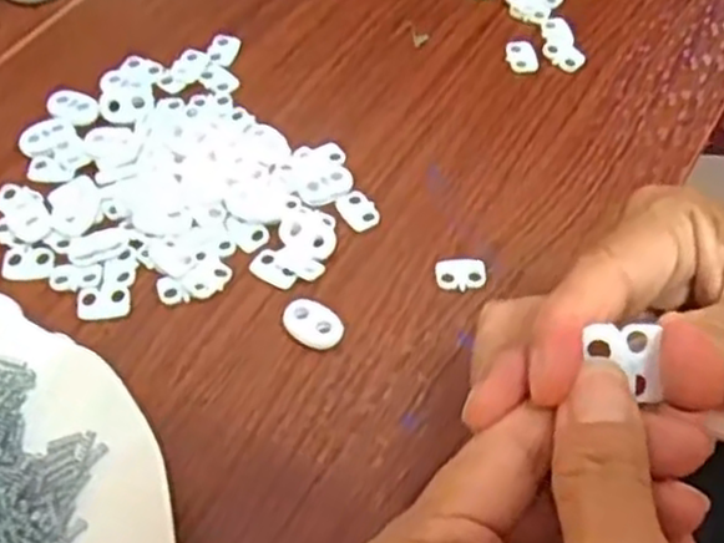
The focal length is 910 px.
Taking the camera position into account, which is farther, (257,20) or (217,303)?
(257,20)

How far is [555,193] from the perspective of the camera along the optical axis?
369mm

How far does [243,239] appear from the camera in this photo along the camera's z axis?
0.353 meters

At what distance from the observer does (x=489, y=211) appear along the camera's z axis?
0.361m

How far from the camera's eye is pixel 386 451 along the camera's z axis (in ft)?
1.006

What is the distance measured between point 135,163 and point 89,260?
46mm

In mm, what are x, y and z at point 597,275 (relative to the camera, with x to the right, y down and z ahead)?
(59, 1, 225)

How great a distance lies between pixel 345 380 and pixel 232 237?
0.246 feet

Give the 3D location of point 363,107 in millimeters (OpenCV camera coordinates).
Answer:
(1, -72, 396)

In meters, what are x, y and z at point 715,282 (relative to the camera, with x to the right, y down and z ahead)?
(0.097, 0.003, 0.245)

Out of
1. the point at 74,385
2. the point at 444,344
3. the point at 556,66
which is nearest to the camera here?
the point at 74,385

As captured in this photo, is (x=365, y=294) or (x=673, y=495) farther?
(x=365, y=294)

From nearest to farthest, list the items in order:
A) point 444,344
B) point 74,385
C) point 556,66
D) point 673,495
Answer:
point 673,495 < point 74,385 < point 444,344 < point 556,66

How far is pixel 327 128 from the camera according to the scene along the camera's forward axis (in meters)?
0.388

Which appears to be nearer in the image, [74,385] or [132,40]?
[74,385]

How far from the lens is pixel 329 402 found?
0.318 meters

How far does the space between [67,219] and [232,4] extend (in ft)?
0.474

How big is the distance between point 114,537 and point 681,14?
1.122ft

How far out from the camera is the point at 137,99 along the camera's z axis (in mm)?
391

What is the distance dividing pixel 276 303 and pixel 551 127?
0.147 m

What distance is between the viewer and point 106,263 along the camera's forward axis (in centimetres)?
34.7

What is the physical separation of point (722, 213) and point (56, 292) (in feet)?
0.768

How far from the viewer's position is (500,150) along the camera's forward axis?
1.258 ft
